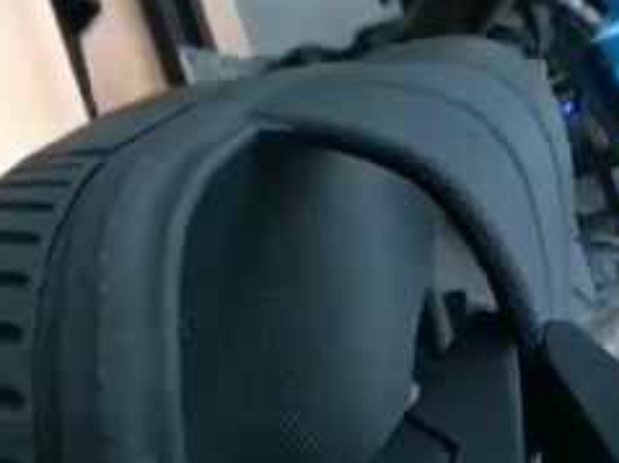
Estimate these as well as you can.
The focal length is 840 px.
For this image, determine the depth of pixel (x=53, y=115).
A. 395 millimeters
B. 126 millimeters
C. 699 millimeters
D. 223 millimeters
A
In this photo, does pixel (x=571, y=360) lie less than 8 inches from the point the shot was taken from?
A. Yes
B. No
A
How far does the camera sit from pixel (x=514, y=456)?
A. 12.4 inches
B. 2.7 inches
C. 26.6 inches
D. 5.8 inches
B
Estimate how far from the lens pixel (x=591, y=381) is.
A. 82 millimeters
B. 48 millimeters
A
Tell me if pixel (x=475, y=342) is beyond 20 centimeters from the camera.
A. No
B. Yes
A
